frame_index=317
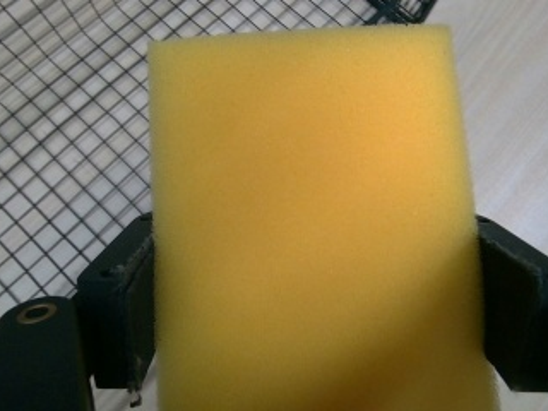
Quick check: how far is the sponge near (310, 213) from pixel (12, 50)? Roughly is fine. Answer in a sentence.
Measured in 3D, the distance from the sponge near (310, 213) to pixel (12, 50) is 10in.
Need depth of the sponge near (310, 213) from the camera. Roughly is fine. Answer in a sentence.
The estimated depth of the sponge near (310, 213) from the camera is 3in.
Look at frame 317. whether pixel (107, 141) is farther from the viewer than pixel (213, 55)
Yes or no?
Yes.
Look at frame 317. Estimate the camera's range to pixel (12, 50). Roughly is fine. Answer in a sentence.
The range from the camera to pixel (12, 50) is 9in.
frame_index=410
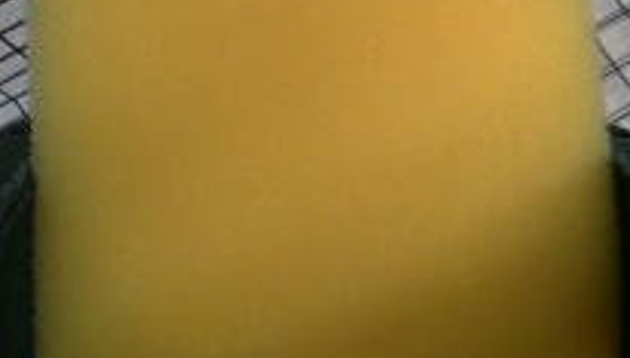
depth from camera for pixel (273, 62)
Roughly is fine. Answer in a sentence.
From the viewpoint of this photo, pixel (273, 62) is 3in away.
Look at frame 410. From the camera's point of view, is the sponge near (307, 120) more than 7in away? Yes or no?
No.
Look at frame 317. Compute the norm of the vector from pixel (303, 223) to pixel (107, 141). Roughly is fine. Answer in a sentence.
In the real scene, pixel (303, 223) and pixel (107, 141) are separated by 7in, point to point.
